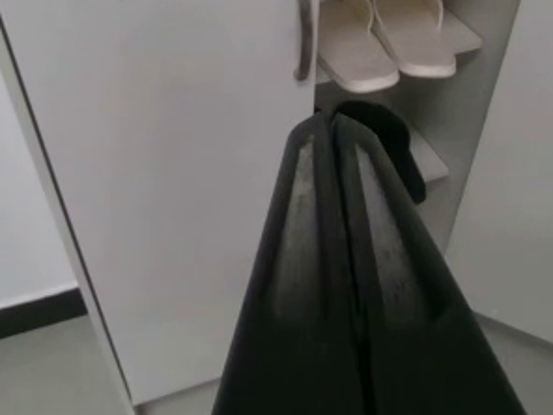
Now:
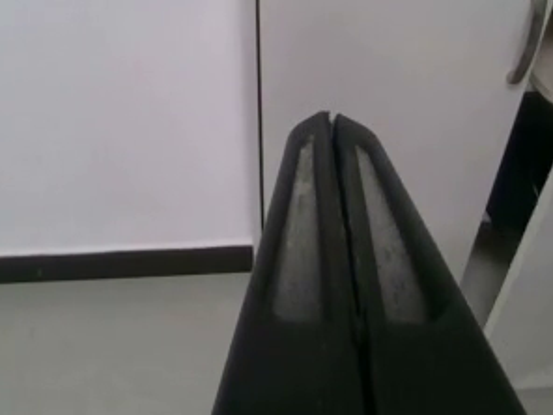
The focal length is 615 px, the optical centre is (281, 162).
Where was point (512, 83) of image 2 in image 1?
[300, 79]
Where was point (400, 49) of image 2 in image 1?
[178, 67]
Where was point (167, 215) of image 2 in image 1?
[4, 272]
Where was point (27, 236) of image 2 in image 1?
out of view
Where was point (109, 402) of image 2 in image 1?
out of view
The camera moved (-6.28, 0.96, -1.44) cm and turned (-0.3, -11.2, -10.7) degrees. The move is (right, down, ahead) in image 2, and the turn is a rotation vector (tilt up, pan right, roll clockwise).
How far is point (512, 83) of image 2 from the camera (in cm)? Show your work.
In image 1: (300, 79)
Lens distortion: small
With the camera's turn undone = (300, 79) rotated by (0.3, 11.2, 10.7) degrees = (438, 90)
Parallax in x = 438 − 512 = -74 px
Pixels from centre = 438 − 281 = 157 px
Depth = (focal length × move right − pixels from centre × move ahead) / parallax = (615 × (-6.28) − 157 × (-1.44)) / (-74) = (-3862.2 − (-226.08)) / (-74) = -3636.12 / (-74) = 49.1 cm
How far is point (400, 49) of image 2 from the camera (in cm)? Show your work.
In image 1: (178, 67)
Lens distortion: small
With the camera's turn undone = (178, 67) rotated by (0.3, 11.2, 10.7) degrees = (318, 59)
Parallax in x = 318 − 400 = -82 px
Pixels from centre = 318 − 281 = 37 px
Depth = (focal length × move right − pixels from centre × move ahead) / parallax = (615 × (-6.28) − 37 × (-1.44)) / (-82) = (-3862.2 − (-53.28)) / (-82) = -3808.92 / (-82) = 46.5 cm
